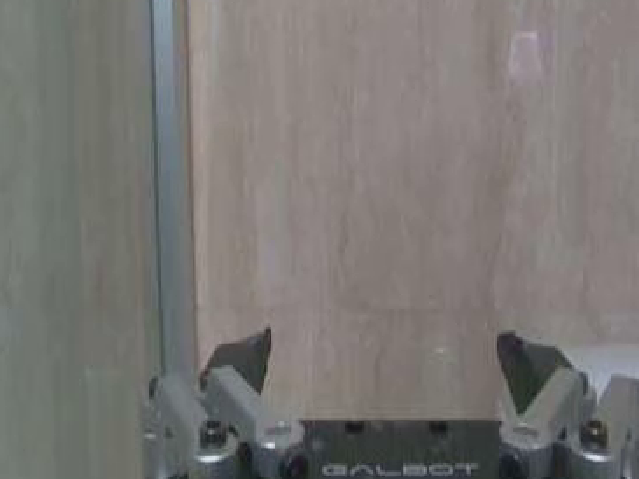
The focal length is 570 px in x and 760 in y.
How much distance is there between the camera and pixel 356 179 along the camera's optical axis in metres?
0.635

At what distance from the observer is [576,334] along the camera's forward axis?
2.074 feet

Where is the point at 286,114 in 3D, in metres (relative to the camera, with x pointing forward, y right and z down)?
(0.637, -0.038, -0.106)

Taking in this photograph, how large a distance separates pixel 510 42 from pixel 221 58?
1.062 feet

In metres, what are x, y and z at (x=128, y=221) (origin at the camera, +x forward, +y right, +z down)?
(0.637, -0.209, -0.016)

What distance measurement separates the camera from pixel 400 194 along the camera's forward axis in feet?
2.073

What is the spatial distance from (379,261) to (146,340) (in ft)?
0.859

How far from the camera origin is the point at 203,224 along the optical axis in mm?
659

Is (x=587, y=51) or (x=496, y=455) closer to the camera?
(x=496, y=455)

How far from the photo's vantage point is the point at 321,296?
651 millimetres

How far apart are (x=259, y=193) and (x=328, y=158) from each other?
0.083 m

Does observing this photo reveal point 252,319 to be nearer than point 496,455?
No

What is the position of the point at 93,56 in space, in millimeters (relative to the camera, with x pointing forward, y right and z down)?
(627, -247, -151)

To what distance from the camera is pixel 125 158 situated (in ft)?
2.068

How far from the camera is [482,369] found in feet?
2.105

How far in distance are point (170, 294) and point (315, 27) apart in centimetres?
27.3

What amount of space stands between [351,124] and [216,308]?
0.220 m

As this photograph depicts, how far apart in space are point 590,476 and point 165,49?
574 millimetres

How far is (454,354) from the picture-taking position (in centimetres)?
64.2

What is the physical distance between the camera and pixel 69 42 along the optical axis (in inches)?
24.79
